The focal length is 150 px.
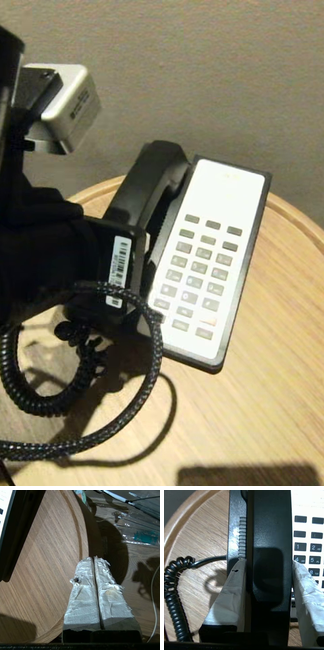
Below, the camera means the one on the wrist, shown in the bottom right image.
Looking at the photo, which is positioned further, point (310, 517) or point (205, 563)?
point (205, 563)

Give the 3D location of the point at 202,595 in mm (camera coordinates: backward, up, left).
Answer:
(-212, -36, 58)

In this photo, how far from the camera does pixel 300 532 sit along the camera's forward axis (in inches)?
6.70

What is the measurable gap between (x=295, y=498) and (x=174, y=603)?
20.3 centimetres

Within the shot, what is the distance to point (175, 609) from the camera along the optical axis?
198 mm

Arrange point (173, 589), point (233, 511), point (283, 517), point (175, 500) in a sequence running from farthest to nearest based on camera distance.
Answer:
point (175, 500) → point (173, 589) → point (233, 511) → point (283, 517)

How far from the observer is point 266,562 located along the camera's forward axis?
0.309ft

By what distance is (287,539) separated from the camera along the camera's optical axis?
95 mm

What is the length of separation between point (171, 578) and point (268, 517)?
158mm

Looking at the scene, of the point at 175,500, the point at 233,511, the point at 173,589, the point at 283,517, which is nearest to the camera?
the point at 283,517

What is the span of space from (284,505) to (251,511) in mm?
23

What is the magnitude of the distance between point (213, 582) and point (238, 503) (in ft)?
0.364

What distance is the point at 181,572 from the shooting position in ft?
0.690

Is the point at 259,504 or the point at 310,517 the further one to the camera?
the point at 310,517

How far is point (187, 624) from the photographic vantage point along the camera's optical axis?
20.7 centimetres

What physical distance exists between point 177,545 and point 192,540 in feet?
0.072

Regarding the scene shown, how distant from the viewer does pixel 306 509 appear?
0.556 ft

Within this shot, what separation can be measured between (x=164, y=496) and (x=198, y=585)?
1.001ft

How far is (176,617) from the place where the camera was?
197 millimetres

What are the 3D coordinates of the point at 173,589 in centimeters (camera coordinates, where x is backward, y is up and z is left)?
(-20.4, -2.6, 9.4)

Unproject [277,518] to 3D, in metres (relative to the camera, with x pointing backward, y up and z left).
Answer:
(-0.097, 0.035, -0.023)

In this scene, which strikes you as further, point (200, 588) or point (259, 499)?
point (200, 588)

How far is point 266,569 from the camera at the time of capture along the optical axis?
9.4 cm
